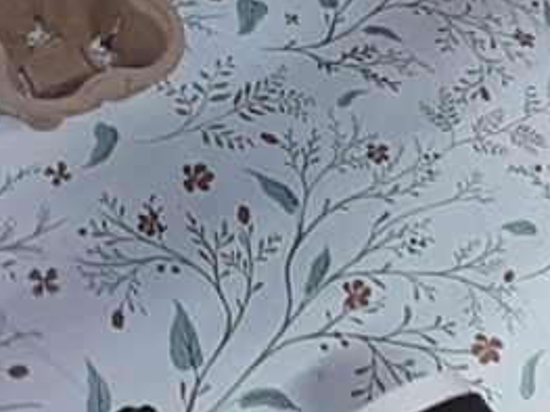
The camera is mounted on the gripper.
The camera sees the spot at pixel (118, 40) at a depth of 35 cm.
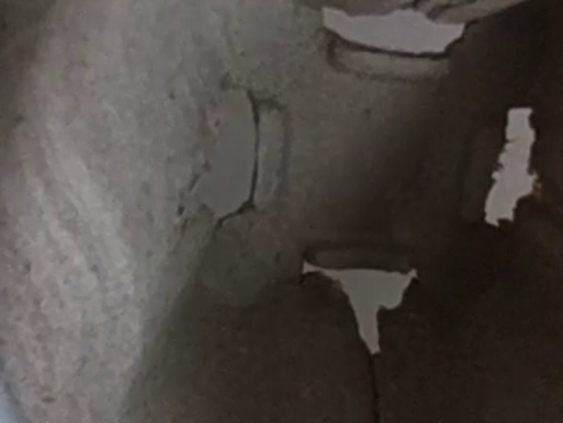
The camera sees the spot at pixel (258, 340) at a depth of 12 cm.
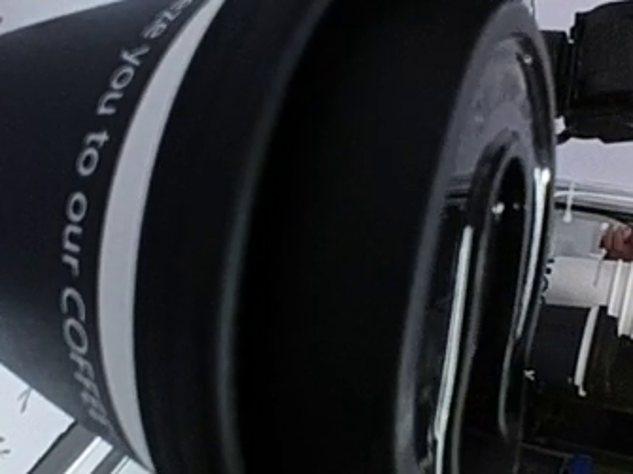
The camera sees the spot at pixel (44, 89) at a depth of 7 cm.
